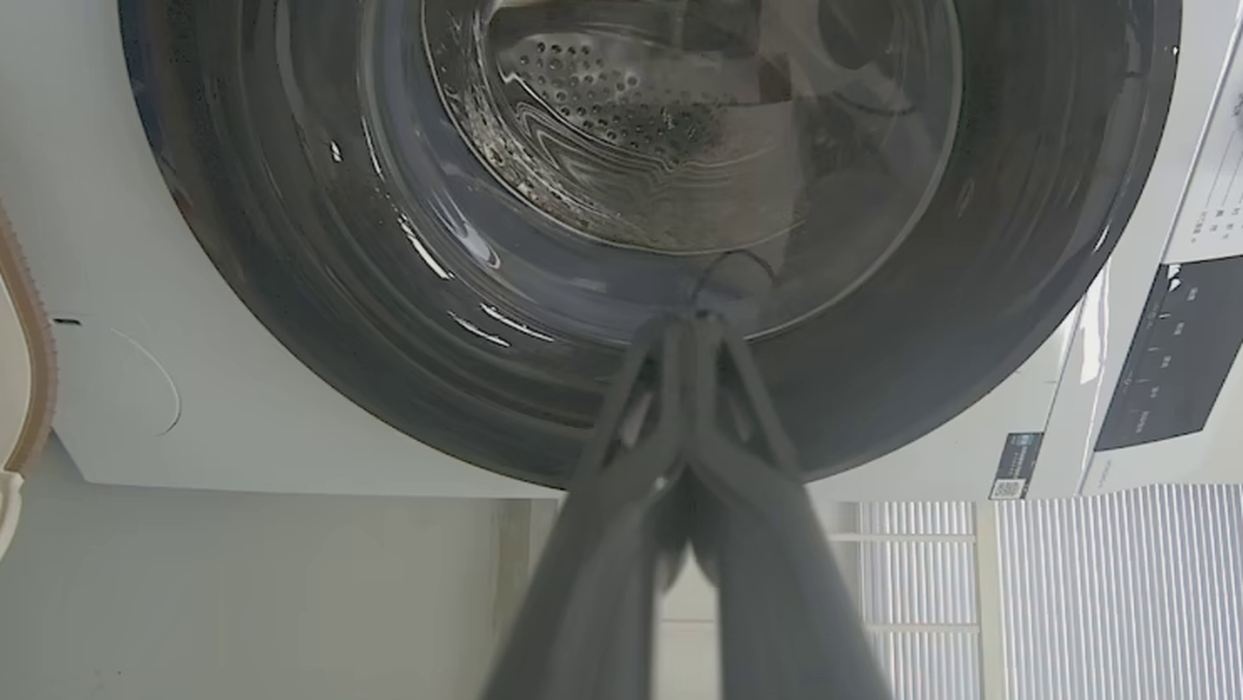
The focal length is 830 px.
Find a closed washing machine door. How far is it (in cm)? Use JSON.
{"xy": [244, 89], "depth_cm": 39.1}
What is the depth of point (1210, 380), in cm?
56.0
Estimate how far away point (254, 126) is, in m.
0.40
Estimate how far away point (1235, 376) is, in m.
0.56
